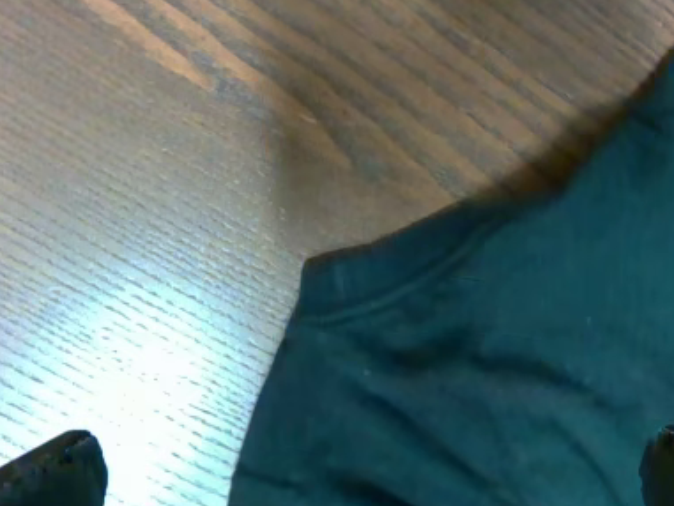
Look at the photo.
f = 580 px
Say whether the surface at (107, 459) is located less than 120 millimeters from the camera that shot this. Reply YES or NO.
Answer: NO
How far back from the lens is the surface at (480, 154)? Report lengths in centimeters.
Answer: 23.0 centimeters
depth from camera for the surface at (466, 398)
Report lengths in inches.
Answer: 9.4 inches
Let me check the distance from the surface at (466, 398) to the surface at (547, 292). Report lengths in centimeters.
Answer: 5.6 centimeters
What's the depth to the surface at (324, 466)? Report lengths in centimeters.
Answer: 23.7 centimeters
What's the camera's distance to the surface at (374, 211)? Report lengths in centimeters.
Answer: 22.9 centimeters
